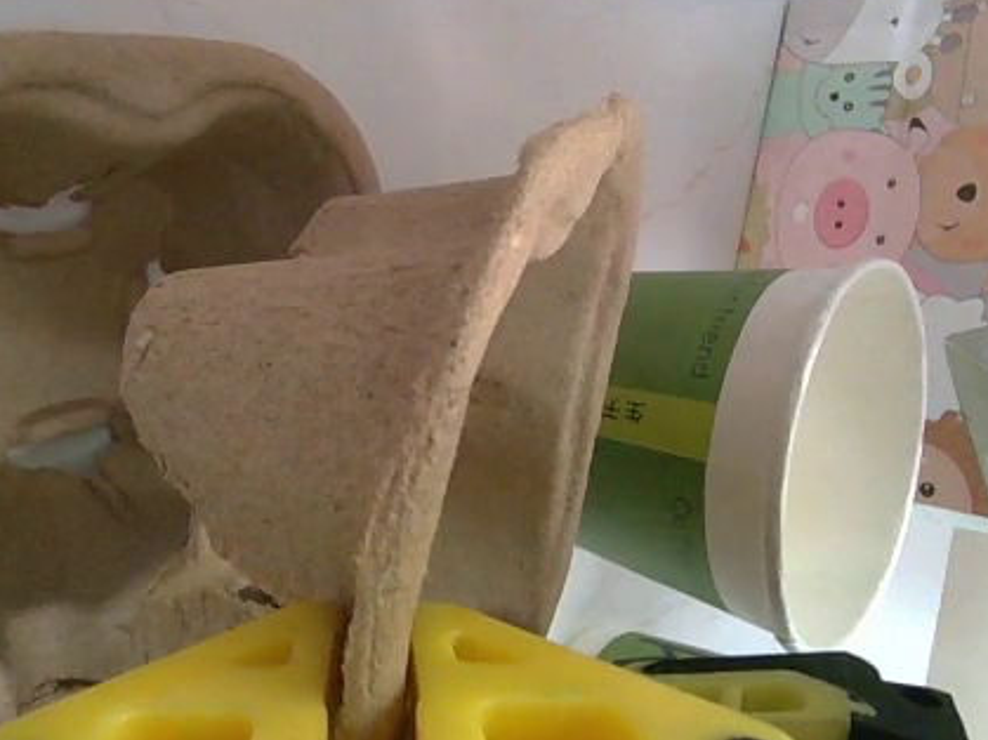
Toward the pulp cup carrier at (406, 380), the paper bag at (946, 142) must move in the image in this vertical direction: down.
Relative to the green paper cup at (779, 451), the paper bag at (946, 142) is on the right in the image.
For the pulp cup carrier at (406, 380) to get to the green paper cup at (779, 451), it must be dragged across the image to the right.
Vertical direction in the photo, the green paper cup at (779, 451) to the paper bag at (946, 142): up.
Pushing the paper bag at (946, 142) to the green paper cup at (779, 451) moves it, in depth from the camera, closer
